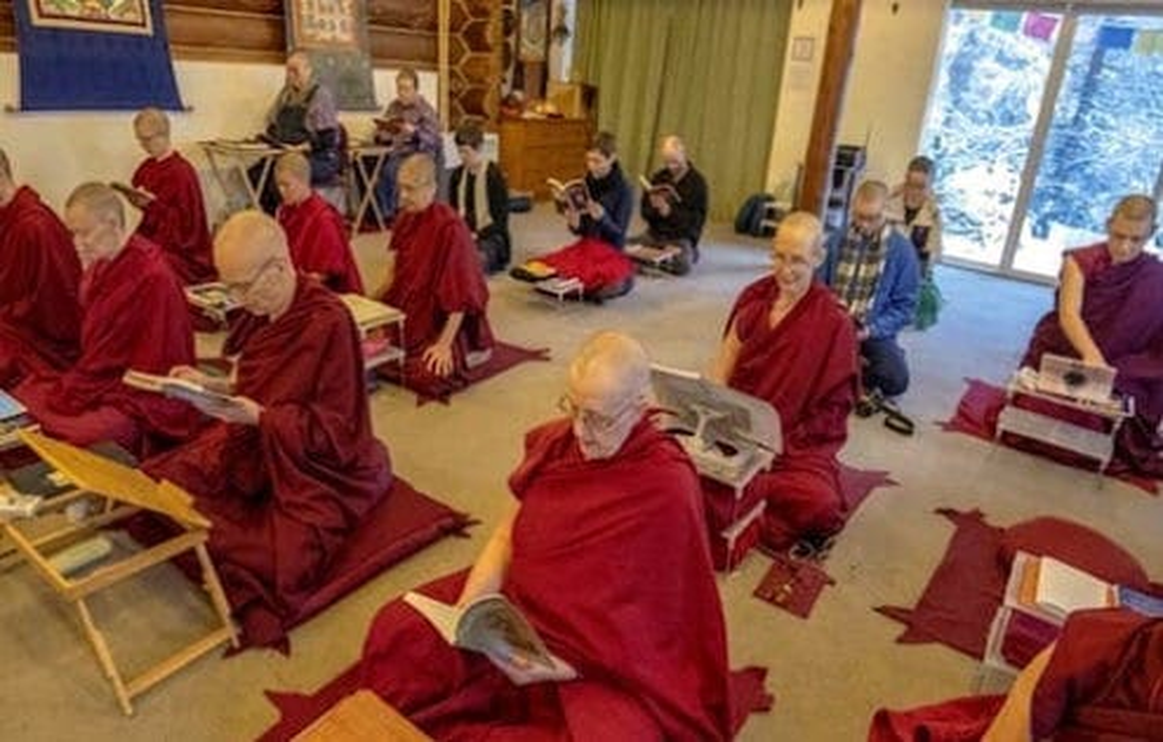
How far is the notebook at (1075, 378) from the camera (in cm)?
310.5
